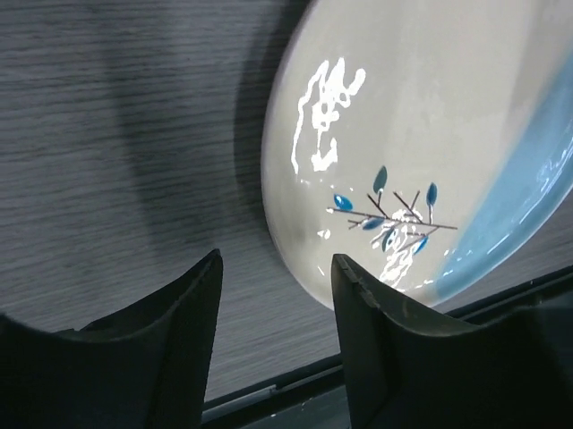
**Need the closer of the spot at 218,84 and the spot at 130,381 to the camera. Reply in plain English.**
For the spot at 218,84 versus the spot at 130,381, closer to the camera is the spot at 130,381.

**How far does the camera sit from the spot at 19,245? Reply in plain English.**
In this image, the depth of the spot at 19,245 is roughly 123 mm.

**How far is the spot at 291,315 from me, looking through this camera? Reply in plain English.**
The depth of the spot at 291,315 is 197 mm.

**The spot at 329,245 vs the spot at 423,363: is the first one nearer the camera?**
no

**I need to know if the spot at 423,408 is closer than 100 mm to the camera.**
yes

**What's the distance between the spot at 423,408 and the spot at 291,315? Reply in plain English.**
The spot at 291,315 lies at a distance from the spot at 423,408 of about 137 mm.

**What's the spatial distance between the spot at 423,363 and the spot at 130,381? Reply in plain English.**
In the real scene, the spot at 423,363 and the spot at 130,381 are separated by 50 mm, point to point.

**How far from the spot at 329,245 is the spot at 19,245? Reply in plain English.**
A string stretched from the spot at 19,245 to the spot at 329,245 would measure 126 mm.

